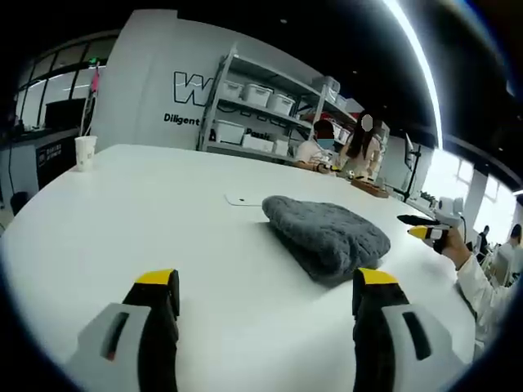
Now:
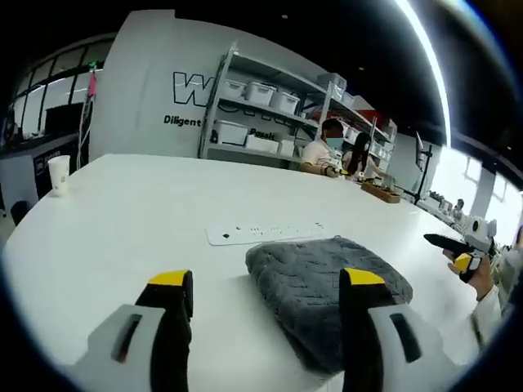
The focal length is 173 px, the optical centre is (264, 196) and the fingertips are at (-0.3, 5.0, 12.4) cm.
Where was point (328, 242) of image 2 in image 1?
[320, 204]
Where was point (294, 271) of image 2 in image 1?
[297, 212]
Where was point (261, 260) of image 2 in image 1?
[274, 202]
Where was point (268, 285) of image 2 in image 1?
[280, 215]
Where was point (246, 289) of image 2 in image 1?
[261, 228]
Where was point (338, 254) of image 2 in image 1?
[327, 209]
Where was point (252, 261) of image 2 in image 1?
[268, 203]
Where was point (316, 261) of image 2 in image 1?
[312, 210]
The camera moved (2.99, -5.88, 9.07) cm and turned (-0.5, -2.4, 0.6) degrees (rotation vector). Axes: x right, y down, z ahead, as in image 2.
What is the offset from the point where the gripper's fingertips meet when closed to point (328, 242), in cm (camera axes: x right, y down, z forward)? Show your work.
Same point in image 1: (320, 204)
Lens distortion: too large to triangulate
Depth ~ 23.7 cm
Right of the camera ~ 9.5 cm
Down from the camera ~ 7.0 cm
From the fingertips = (right, down, depth) - fingertips = (9.5, 7.0, 23.7) - (-0.3, 5.0, 12.4) = (9.8, 2.0, 11.3) cm
If I closed now, would that point be between the fingertips? no
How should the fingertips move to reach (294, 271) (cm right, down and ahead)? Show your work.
Same point in image 1: (297, 212)
Lens distortion: too large to triangulate
Depth ~ 17.0 cm
Right of the camera ~ 3.2 cm
Down from the camera ~ 8.1 cm
From the fingertips = (right, down, depth) - fingertips = (3.2, 8.1, 17.0) - (-0.3, 5.0, 12.4) = (3.5, 3.1, 4.6) cm
If I closed now, would that point be between the fingertips? no
